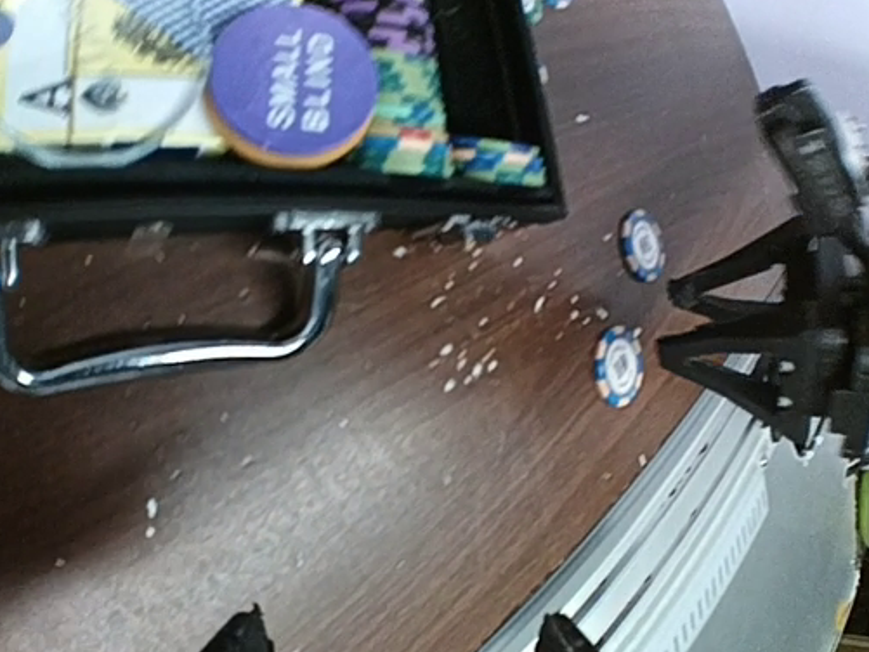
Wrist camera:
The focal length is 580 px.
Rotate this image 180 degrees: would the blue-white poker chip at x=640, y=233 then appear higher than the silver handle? No.
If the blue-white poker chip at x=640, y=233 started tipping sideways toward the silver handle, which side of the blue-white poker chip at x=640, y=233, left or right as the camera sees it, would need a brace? Left.
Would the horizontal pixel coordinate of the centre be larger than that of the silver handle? Yes.
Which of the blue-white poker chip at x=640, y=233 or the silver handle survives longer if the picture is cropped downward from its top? The silver handle.
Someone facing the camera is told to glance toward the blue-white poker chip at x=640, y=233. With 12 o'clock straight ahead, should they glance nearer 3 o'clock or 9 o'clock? 9 o'clock.
